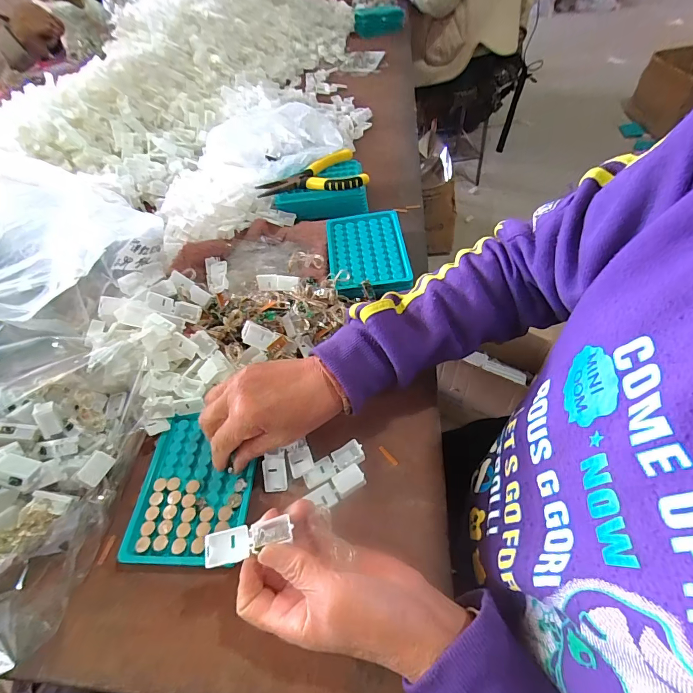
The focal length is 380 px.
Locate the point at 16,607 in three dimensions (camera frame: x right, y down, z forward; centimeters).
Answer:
(-23.9, 18.9, 27.8)

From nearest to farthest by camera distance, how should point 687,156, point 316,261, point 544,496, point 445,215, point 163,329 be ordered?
1. point 687,156
2. point 544,496
3. point 163,329
4. point 316,261
5. point 445,215

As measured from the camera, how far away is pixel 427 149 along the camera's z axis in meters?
1.534

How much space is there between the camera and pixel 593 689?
18.6 centimetres

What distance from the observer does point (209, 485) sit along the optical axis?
1.090ft

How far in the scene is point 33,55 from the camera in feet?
4.674

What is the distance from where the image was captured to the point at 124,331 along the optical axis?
0.386 metres

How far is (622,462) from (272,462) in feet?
0.821

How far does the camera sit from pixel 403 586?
0.795ft

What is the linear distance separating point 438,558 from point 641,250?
0.797ft

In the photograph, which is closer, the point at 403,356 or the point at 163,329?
the point at 403,356

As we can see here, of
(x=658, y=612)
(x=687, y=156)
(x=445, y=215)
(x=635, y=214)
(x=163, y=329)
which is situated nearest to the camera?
(x=658, y=612)

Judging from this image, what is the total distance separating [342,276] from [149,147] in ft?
1.724

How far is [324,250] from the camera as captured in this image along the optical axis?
1.666 ft

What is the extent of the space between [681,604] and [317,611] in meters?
0.174

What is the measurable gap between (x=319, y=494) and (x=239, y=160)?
533 millimetres

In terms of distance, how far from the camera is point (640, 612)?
6.42 inches

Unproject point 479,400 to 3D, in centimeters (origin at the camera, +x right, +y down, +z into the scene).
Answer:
(35.3, 14.4, 102.2)

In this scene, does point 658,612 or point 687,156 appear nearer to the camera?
point 658,612

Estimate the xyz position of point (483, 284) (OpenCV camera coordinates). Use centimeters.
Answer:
(11.3, -5.1, 31.7)

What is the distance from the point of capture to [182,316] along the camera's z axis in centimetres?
40.7

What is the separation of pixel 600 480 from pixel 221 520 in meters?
0.265

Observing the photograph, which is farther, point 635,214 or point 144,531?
point 144,531
